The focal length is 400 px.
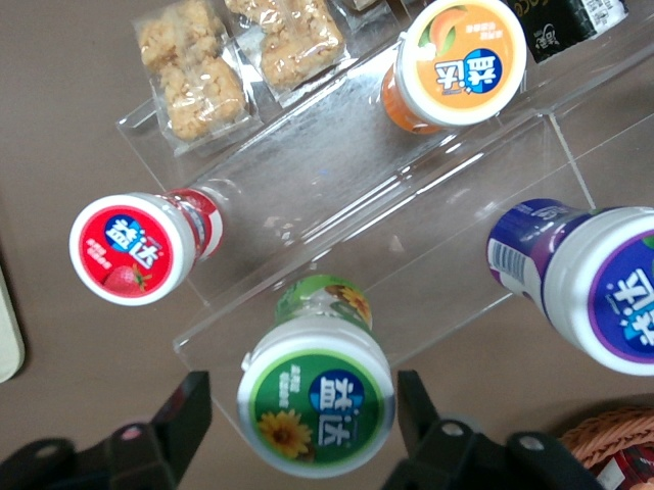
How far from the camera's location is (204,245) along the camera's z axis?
0.230 meters

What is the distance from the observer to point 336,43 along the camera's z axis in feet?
0.898

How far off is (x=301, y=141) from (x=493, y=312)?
0.234 metres

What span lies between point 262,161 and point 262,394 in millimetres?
246

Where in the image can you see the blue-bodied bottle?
[589, 281]

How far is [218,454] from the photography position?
0.399m

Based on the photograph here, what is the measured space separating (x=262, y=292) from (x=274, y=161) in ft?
0.538

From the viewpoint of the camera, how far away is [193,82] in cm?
28.5

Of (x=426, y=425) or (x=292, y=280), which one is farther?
(x=292, y=280)

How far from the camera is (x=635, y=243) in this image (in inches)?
4.77

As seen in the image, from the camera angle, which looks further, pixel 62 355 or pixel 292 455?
pixel 62 355

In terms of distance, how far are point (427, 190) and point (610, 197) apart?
0.245 m

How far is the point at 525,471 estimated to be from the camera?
87 mm

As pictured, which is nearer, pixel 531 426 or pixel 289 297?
pixel 289 297

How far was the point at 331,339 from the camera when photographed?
130 millimetres

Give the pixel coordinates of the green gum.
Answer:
(318, 405)

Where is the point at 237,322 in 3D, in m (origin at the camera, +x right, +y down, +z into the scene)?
(-0.051, 0.042, 0.214)

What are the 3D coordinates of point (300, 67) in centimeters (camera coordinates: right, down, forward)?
(-2.2, -12.9, 28.4)

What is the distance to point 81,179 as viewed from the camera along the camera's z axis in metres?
0.351
